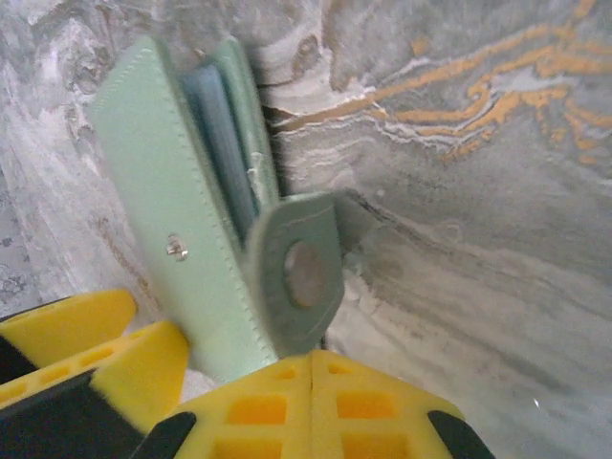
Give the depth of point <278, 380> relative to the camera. 7.7 centimetres
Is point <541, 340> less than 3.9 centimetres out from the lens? no
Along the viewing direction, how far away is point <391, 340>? 8.8 centimetres
